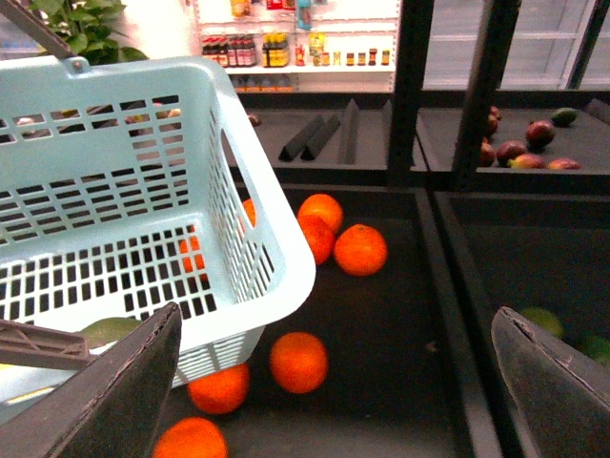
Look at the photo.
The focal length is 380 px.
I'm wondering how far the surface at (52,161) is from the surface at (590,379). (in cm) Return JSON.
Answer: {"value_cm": 44.1}
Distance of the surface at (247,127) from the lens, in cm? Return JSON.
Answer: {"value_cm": 31.3}
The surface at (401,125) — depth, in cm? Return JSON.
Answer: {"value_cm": 77.2}
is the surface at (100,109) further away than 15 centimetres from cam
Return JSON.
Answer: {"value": true}
